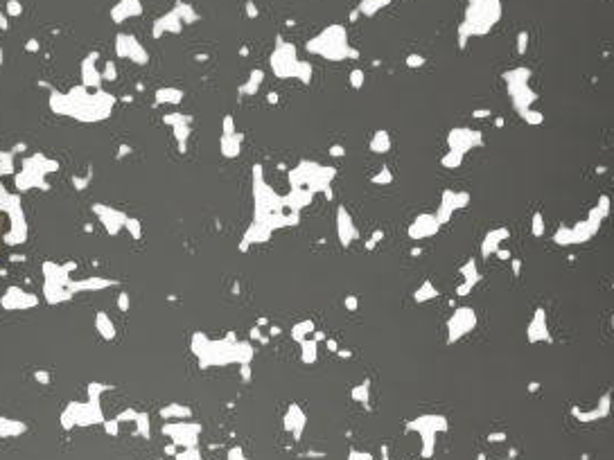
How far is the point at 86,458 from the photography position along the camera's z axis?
0.195m

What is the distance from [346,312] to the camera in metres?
0.190

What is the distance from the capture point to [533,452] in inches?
7.73

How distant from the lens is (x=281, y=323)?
0.625 feet

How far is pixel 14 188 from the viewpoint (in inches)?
7.28

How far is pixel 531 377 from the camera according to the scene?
193 millimetres
